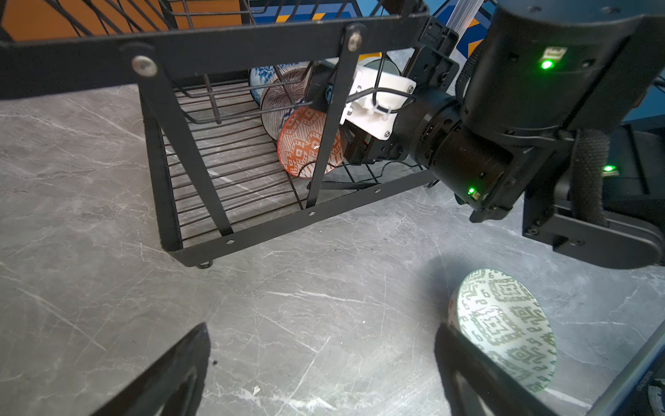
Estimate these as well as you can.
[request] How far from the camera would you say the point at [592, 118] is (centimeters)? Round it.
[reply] The distance from the camera to the point at [592, 118] is 13 centimeters.
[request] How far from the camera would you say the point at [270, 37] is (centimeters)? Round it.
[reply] The distance from the camera to the point at [270, 37] is 11 centimeters.
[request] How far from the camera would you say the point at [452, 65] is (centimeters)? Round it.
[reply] The distance from the camera to the point at [452, 65] is 22 centimeters.
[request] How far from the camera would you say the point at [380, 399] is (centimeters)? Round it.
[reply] The distance from the camera to the point at [380, 399] is 26 centimeters.
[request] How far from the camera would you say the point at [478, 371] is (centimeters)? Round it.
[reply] The distance from the camera to the point at [478, 371] is 7 centimeters.
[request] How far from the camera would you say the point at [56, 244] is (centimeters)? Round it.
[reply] The distance from the camera to the point at [56, 244] is 27 centimeters.
